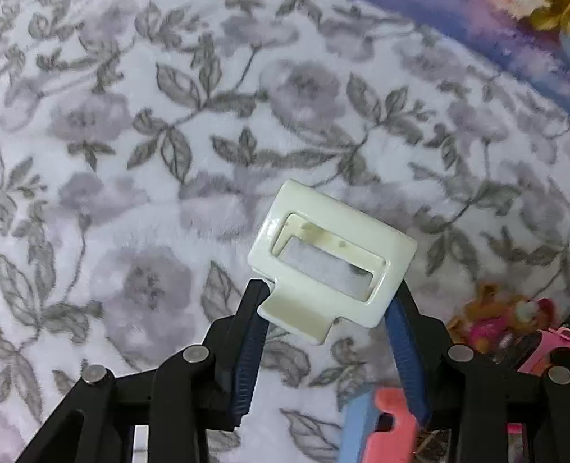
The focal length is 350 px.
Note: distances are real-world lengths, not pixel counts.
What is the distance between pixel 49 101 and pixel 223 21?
0.557 ft

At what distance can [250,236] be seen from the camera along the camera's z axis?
203 millimetres

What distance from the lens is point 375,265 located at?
0.115 meters

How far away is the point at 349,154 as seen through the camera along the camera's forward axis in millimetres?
234

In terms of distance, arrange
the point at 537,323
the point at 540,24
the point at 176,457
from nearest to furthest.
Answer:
1. the point at 176,457
2. the point at 537,323
3. the point at 540,24

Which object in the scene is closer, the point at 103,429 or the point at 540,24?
the point at 103,429

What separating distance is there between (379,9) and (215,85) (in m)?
0.204

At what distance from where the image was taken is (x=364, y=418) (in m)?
0.161

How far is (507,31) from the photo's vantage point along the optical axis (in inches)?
10.25

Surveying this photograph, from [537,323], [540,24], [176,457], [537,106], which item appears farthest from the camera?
[537,106]

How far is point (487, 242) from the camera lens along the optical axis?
0.222m

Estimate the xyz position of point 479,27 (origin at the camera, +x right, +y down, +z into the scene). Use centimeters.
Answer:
(20.2, -21.3, 27.3)

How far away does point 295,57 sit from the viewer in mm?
260

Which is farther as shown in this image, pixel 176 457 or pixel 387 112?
pixel 387 112

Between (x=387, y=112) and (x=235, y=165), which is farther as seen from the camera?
(x=387, y=112)

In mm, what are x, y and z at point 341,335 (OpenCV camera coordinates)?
(32, 61, 193)

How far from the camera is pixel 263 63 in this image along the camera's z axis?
0.834 ft

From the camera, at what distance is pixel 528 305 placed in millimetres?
178

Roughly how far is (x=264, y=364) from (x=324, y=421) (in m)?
0.048

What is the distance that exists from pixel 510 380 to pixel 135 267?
0.190 metres

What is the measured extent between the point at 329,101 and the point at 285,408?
0.214 meters

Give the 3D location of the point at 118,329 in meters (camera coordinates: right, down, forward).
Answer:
(-0.097, 0.058, 0.178)

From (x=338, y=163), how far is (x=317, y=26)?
5.96 inches
